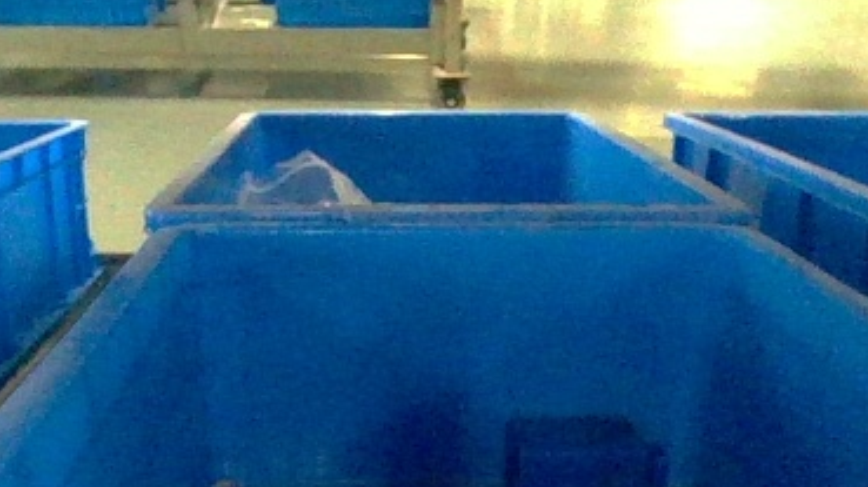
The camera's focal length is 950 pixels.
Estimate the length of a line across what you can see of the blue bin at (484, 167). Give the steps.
Real size ≈ 34.2 cm
Opposite edges: (188, 171), (668, 165)
Size in the image = √((668 - 188)² + (171 - 165)²) = 480 px
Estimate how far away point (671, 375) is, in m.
0.547
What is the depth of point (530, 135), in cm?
96.6
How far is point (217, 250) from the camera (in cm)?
52.4
